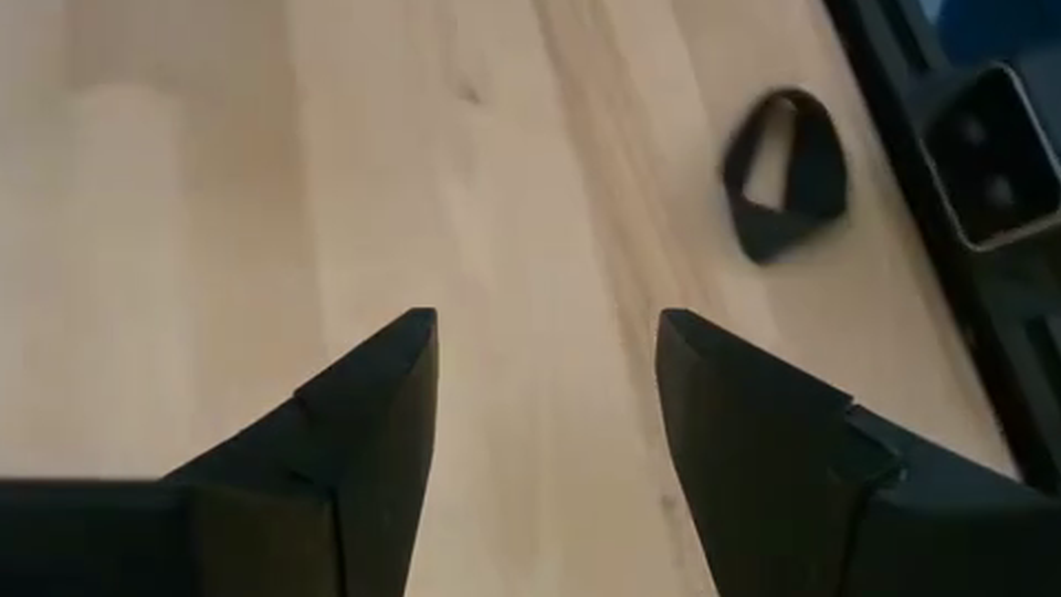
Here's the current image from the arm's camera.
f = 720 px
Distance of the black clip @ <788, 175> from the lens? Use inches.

It's about 8.9 in away.

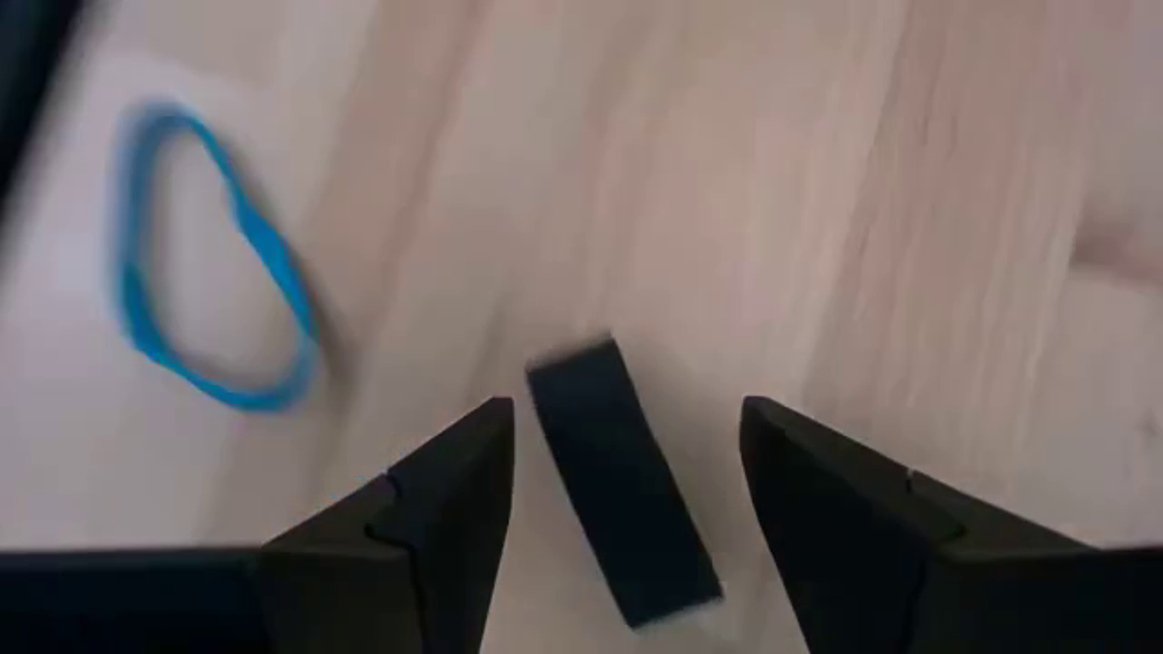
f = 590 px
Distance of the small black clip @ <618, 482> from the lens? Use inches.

It's about 4.4 in away.

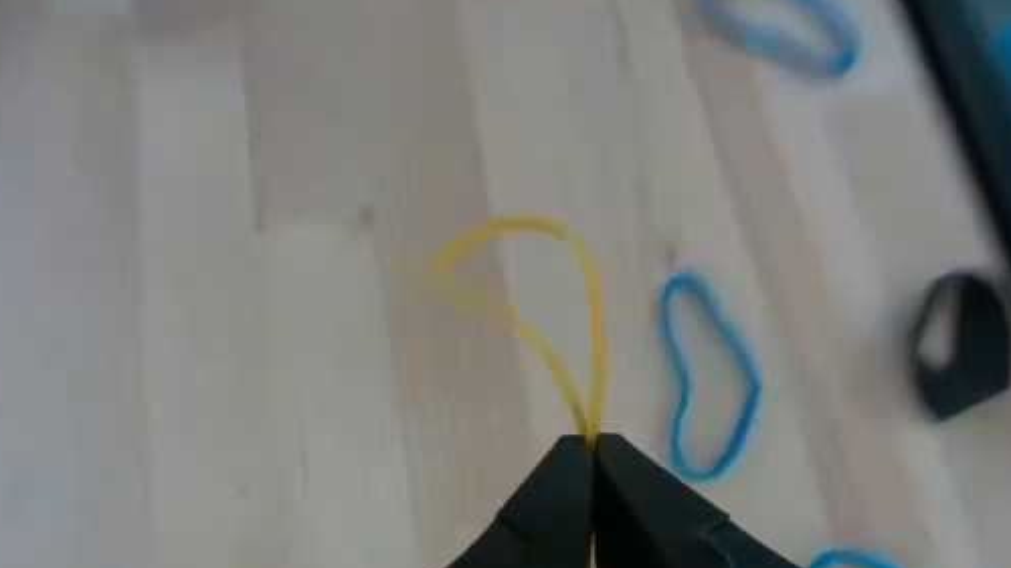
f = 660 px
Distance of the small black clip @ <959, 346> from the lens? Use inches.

It's about 9.2 in away.

